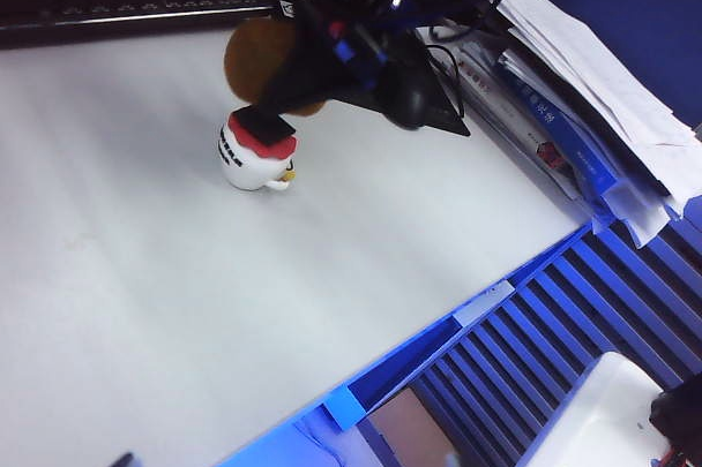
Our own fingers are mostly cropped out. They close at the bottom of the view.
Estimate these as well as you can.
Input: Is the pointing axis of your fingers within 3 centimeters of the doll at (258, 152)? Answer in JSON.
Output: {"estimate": false}
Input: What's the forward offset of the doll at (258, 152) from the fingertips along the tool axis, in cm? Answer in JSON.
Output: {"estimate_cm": 29}
